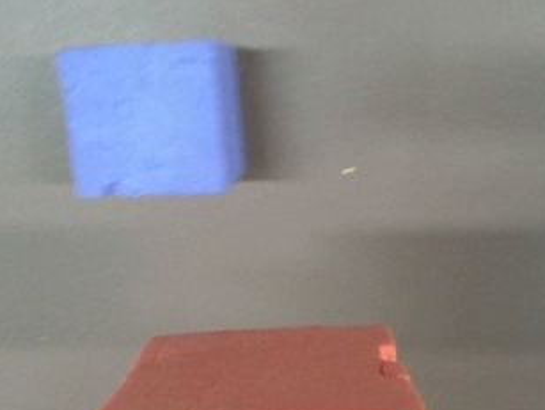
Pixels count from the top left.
What's the depth to the point at (478, 142) (inches)?

approx. 12.9 inches

What's the depth to the point at (316, 167) (inches)?

approx. 13.2 inches

What's the depth to the point at (137, 141) (inches)?

approx. 11.0 inches

What's the depth to the point at (524, 361) (inches)?

approx. 13.6 inches

What's the depth to the point at (544, 386) (inches)?

approx. 13.7 inches

What's the depth to the point at (114, 281) (inches)?

approx. 14.1 inches

What's the camera depth reading for the point at (64, 386) (inches)?

approx. 14.6 inches

